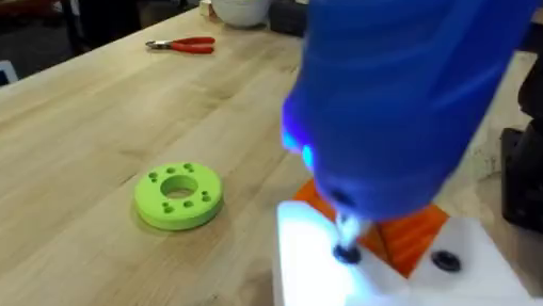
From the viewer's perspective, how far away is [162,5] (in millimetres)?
2278

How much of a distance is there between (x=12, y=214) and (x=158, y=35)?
1.740 feet

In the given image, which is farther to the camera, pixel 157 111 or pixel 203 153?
pixel 157 111

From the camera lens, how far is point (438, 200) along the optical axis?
1.427 feet

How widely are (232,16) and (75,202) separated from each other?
0.57m

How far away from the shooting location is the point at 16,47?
9.903ft

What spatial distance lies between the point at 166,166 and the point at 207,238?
9.9cm

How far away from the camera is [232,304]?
1.028 feet

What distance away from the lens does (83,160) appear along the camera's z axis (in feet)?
1.49

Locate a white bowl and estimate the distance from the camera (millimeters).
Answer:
[242,2], 803 millimeters

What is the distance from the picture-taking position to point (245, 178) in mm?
444

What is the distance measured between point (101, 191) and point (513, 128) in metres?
0.54

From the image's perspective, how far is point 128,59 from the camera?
0.70 m

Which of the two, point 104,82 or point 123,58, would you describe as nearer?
point 104,82

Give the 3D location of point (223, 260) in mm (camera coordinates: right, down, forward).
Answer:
(-43, 97, 348)

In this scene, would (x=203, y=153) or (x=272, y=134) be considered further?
(x=272, y=134)

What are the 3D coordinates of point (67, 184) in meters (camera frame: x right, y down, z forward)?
(-0.222, 0.035, 0.417)

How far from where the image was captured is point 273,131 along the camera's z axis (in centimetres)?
53.0

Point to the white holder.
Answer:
(390, 282)
